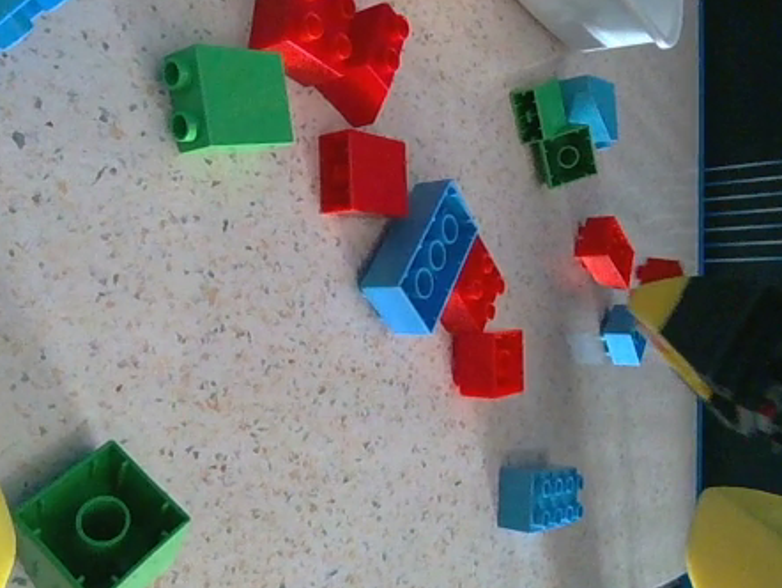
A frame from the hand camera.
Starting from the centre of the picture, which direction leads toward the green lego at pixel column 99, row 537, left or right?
left
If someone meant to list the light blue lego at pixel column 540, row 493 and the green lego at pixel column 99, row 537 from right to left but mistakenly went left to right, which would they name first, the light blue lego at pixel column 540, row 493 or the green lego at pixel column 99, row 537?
the green lego
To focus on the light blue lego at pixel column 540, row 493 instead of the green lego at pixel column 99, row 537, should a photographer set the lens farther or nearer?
farther
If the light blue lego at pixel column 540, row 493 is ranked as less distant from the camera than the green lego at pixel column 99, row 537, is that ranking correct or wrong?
wrong
